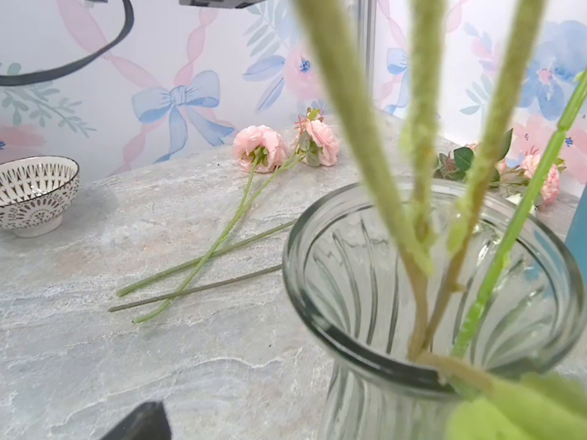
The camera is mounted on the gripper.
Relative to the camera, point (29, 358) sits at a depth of 40.4 centimetres.
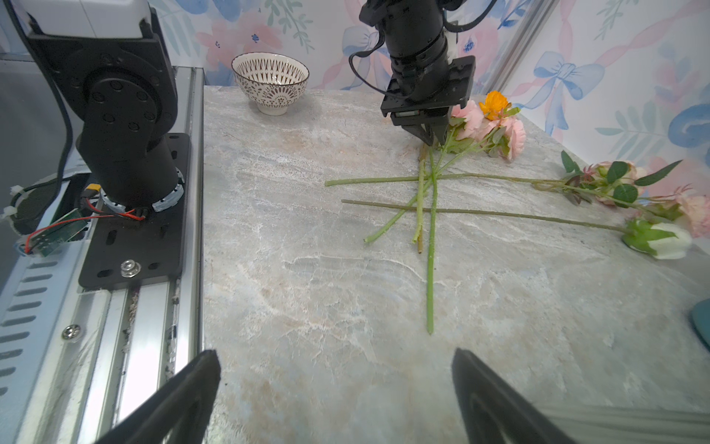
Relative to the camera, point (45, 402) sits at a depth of 15.6 centimetres.
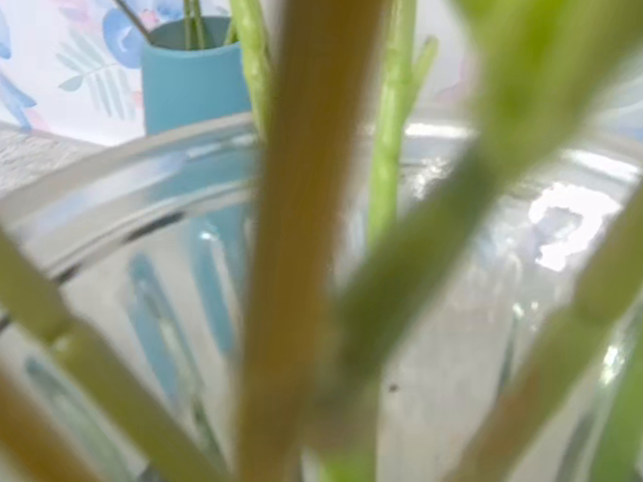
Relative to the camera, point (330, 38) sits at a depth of 5.3 centimetres.
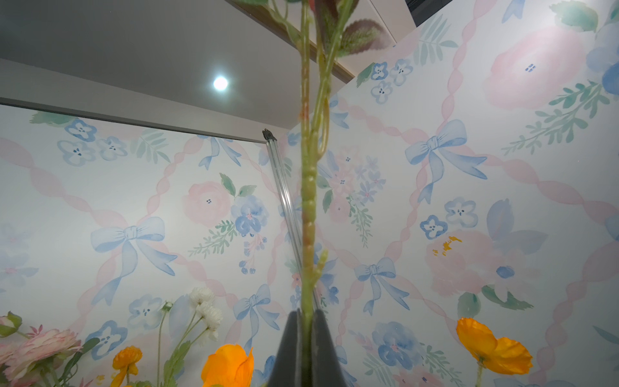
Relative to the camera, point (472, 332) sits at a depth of 23.2 centimetres.
